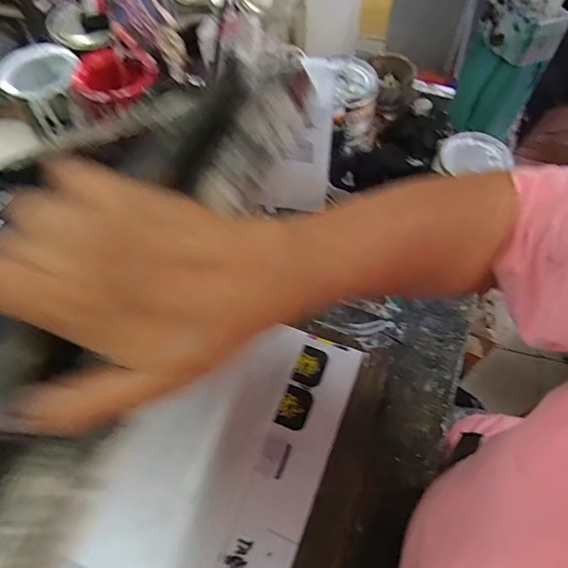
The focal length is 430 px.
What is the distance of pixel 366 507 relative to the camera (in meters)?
0.456

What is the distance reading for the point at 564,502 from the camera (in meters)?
0.234

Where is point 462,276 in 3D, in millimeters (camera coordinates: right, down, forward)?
(127, -5, 308)

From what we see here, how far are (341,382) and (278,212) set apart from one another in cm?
26.1

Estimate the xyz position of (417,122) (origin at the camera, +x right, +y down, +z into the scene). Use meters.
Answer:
(0.223, -0.270, 0.724)

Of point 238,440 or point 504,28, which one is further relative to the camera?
point 504,28

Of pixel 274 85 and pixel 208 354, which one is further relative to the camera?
pixel 274 85

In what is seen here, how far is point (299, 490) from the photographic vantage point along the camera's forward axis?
46.5 centimetres

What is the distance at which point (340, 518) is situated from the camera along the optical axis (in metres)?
0.453

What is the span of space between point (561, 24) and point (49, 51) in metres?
0.691

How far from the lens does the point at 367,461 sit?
1.571 ft

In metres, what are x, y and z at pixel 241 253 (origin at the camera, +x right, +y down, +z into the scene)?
(-0.020, -0.014, 0.201)

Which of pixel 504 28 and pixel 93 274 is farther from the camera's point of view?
pixel 504 28

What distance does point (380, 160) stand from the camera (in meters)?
0.662

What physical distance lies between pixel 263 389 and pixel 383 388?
0.467 ft

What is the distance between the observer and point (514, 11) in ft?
1.790

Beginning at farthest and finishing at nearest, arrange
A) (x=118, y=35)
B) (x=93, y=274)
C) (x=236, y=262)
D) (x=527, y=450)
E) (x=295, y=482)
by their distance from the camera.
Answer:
(x=118, y=35) → (x=295, y=482) → (x=527, y=450) → (x=236, y=262) → (x=93, y=274)

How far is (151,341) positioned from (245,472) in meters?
0.337

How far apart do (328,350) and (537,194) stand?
1.009ft

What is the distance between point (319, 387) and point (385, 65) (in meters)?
0.543

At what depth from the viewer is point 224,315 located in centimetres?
19.9

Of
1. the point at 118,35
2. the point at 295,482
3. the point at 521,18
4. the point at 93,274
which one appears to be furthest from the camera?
the point at 118,35

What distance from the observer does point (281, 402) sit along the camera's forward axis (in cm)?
50.7
